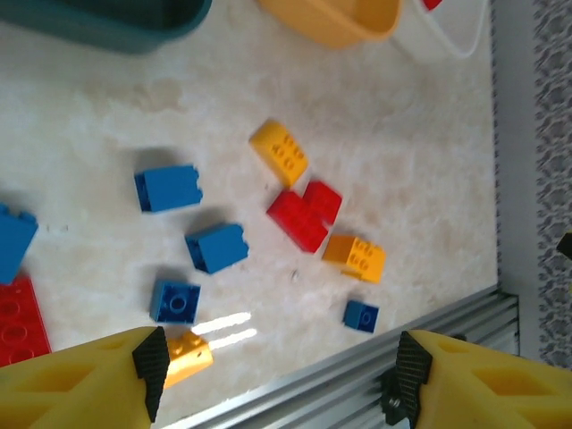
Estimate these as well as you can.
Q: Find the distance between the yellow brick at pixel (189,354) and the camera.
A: 27.3 centimetres
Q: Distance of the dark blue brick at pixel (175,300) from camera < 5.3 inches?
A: no
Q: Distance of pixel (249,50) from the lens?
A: 33.6 centimetres
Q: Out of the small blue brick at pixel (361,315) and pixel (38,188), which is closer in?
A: pixel (38,188)
